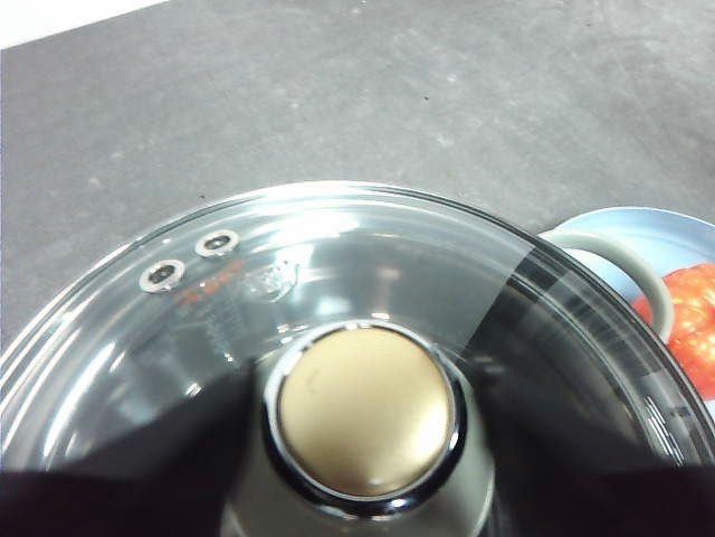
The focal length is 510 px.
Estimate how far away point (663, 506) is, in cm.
6.3
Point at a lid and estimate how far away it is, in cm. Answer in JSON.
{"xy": [371, 301], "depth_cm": 21.6}
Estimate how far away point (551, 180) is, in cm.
42.7
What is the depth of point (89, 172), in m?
0.417
